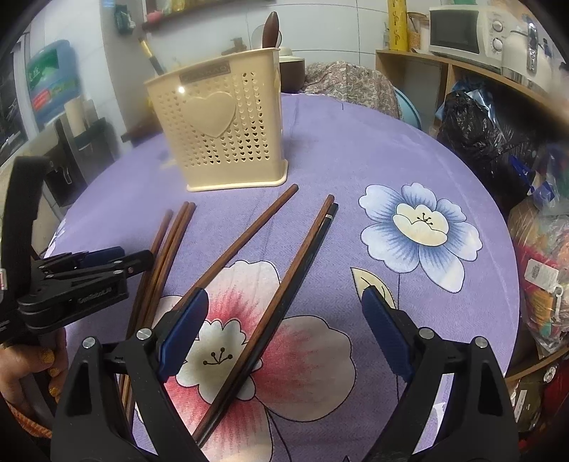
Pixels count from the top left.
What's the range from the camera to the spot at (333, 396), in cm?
10.1 centimeters
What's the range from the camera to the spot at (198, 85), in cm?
16.3 centimeters
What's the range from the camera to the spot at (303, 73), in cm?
64.2 centimeters
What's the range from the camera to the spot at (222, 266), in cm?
17.7 centimeters
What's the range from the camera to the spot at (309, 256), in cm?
17.5 centimeters
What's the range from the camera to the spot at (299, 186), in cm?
24.4 centimeters
